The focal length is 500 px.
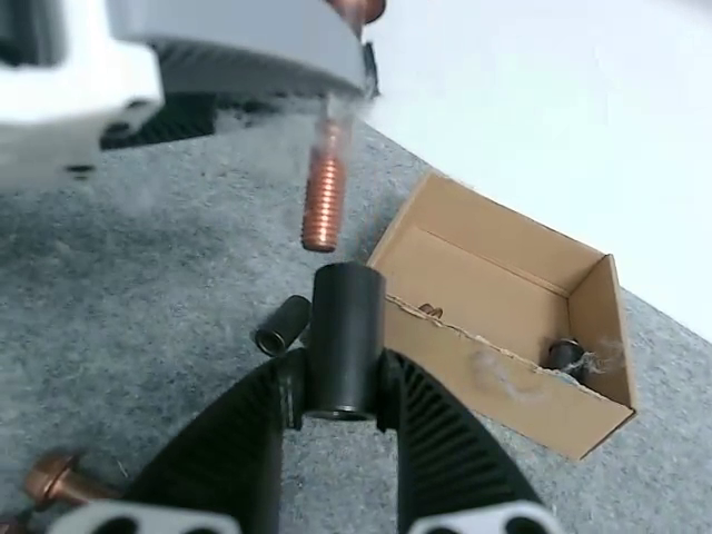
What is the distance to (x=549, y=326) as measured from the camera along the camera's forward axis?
0.356 m

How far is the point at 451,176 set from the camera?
19.57 inches

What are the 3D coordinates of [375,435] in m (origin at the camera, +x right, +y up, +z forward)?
(0.003, -0.081, 0.243)

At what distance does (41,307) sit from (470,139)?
1.219 feet

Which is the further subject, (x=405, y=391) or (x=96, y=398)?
(x=96, y=398)

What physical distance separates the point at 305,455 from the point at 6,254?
0.181 metres

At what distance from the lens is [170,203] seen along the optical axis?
324 mm

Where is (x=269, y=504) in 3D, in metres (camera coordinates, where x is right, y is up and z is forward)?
(-0.017, -0.040, 0.085)

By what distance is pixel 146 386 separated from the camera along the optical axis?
22.4cm

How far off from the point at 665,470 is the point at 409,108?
36.7cm

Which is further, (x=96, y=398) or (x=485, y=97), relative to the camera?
(x=485, y=97)

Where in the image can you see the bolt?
[324, 200]

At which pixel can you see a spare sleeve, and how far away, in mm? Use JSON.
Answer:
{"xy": [280, 324], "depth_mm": 258}

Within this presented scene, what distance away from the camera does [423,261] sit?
0.365 m

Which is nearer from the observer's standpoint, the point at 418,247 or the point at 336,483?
the point at 336,483

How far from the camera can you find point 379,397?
123 mm

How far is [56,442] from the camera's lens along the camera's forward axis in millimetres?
195

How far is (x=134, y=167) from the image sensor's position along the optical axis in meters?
0.339

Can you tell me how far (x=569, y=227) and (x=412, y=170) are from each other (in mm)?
152
